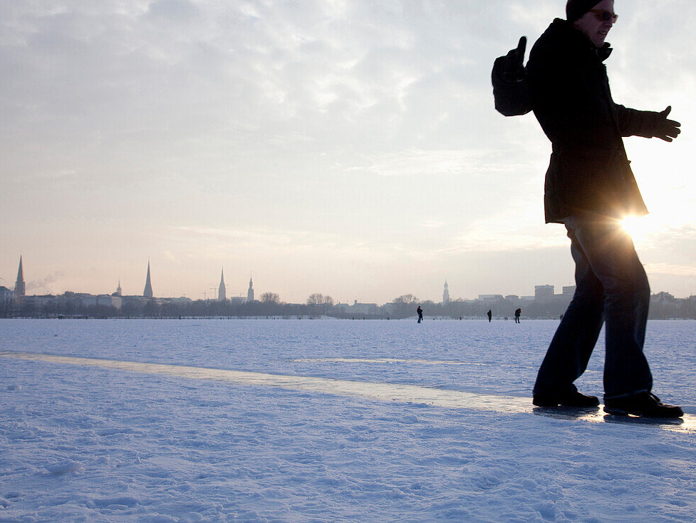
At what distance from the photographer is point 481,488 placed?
1.91 metres

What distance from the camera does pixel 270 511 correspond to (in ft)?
5.59

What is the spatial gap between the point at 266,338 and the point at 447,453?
13275 millimetres

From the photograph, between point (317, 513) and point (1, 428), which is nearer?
point (317, 513)

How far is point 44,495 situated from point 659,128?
4.13 m

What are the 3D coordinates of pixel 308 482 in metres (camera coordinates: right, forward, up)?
(-0.14, 2.01, -0.81)

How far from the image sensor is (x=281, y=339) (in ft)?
48.5

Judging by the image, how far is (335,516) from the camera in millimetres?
1653

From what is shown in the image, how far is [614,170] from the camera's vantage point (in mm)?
3568

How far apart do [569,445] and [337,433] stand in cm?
112

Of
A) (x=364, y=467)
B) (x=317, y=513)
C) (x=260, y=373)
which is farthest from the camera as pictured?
(x=260, y=373)

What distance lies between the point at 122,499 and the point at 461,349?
9295 millimetres

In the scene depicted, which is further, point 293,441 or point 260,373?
point 260,373

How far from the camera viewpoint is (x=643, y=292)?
3.49 metres

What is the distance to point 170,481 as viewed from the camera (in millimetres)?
2072

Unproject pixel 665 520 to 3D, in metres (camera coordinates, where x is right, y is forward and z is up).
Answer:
(0.92, 1.56, -0.75)

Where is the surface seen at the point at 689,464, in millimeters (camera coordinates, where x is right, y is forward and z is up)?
(1357, 2145, -806)

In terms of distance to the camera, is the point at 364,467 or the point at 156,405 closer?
the point at 364,467

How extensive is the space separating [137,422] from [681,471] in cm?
277

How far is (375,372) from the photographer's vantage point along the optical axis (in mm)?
6072

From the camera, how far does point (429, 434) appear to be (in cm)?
278

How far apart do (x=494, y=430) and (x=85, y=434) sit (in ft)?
7.07

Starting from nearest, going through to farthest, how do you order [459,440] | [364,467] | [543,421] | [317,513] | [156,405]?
1. [317,513]
2. [364,467]
3. [459,440]
4. [543,421]
5. [156,405]
